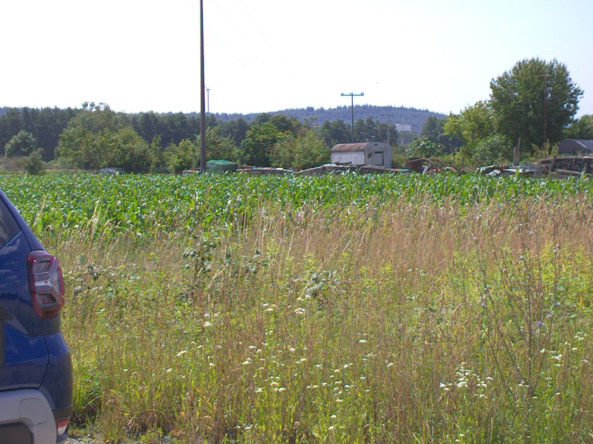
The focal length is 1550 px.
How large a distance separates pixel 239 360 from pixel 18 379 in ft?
10.1

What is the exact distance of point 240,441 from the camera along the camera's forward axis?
8341 millimetres

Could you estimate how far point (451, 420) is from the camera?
7.54 meters

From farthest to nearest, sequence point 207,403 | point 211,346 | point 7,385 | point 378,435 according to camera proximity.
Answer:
point 211,346
point 207,403
point 378,435
point 7,385

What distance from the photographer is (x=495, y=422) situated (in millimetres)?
7400

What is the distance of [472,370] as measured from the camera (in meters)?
7.66

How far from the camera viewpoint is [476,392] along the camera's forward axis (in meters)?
7.29

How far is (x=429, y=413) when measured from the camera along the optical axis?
766 centimetres

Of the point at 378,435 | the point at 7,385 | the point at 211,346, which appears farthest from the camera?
the point at 211,346

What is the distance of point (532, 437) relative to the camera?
23.6 feet

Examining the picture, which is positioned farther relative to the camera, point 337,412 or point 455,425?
point 337,412

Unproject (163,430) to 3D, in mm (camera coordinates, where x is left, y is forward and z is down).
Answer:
(750, 8758, 1166)

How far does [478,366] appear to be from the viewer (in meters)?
7.85

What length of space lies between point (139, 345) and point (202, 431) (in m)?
1.11

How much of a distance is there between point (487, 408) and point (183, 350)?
100 inches

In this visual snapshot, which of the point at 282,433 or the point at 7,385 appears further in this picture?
the point at 282,433

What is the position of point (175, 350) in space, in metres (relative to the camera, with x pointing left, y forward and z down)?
(0.71, 9.21, 0.76)

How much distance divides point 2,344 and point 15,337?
228 millimetres

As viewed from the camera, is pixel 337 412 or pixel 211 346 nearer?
pixel 337 412

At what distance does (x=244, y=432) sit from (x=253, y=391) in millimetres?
587

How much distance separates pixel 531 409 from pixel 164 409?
8.11 feet

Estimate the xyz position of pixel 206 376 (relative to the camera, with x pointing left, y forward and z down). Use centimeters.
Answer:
(53, 906, 89)

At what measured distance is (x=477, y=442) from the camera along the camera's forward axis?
7161 mm
